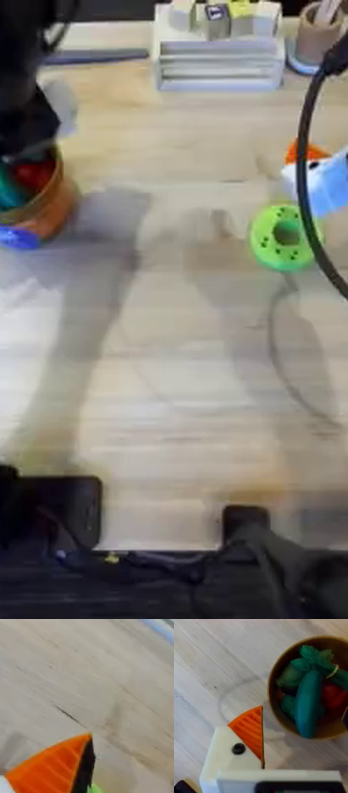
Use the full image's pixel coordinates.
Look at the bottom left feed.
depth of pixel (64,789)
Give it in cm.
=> Approx. 14.4 cm.
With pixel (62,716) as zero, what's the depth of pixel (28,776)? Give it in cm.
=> Approx. -22.0 cm.
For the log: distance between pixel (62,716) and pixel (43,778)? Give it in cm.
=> Approx. 22.2 cm.
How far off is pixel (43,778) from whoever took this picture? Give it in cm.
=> Approx. 14.9 cm.
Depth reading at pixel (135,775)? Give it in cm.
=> Approx. 35.1 cm.
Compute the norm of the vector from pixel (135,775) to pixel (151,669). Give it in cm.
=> Approx. 13.4 cm.
